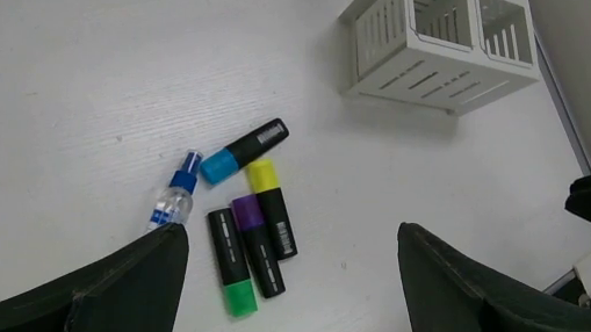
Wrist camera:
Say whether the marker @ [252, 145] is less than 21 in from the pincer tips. Yes
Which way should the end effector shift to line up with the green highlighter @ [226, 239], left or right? Aligning the TCP with the green highlighter @ [226, 239] requires a shift to the left.
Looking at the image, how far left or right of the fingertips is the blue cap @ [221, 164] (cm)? The sideways correction needed to align the end effector with the blue cap @ [221, 164] is 8 cm to the left.
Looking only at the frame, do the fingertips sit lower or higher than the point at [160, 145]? The fingertips are lower in the frame.
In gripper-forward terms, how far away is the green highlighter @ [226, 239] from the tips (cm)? In the pointing direction, the distance still to close between the jaws and the green highlighter @ [226, 239] is 15 cm.
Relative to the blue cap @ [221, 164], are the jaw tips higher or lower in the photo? The jaw tips are lower in the photo.
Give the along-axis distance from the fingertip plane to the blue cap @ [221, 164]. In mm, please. Measured along the approach axis, the fingertips are short of the blue cap @ [221, 164] by 213 mm.
